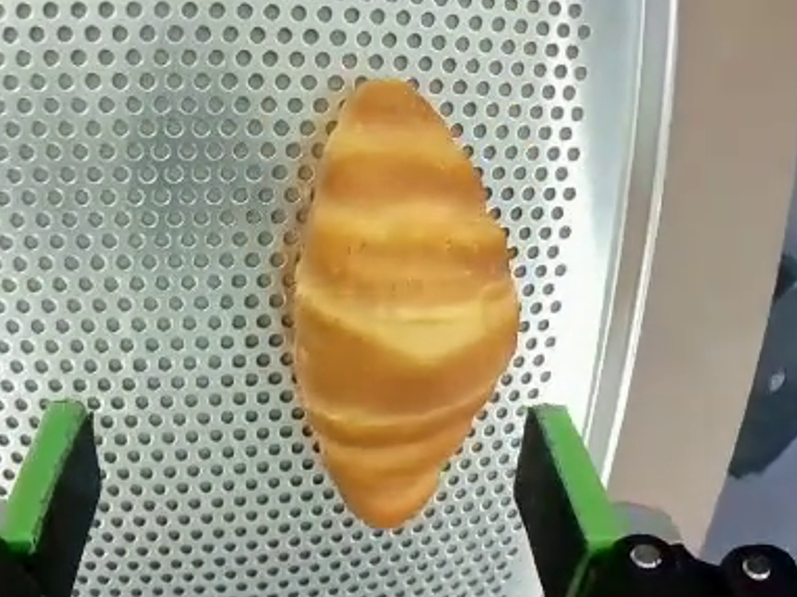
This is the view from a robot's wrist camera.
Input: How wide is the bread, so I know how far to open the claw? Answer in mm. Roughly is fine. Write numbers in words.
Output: Sixty-six millimetres.
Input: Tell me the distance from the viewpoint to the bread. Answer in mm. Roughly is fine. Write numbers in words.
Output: One hundred ninety-eight millimetres.
